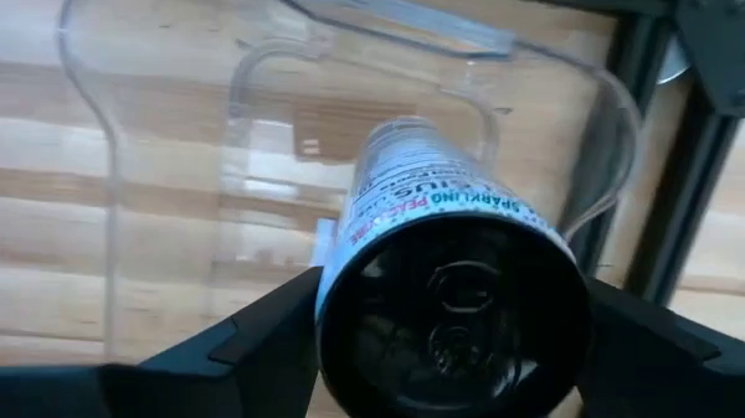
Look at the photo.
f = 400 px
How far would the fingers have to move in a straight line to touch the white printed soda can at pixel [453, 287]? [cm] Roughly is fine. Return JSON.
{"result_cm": 3}
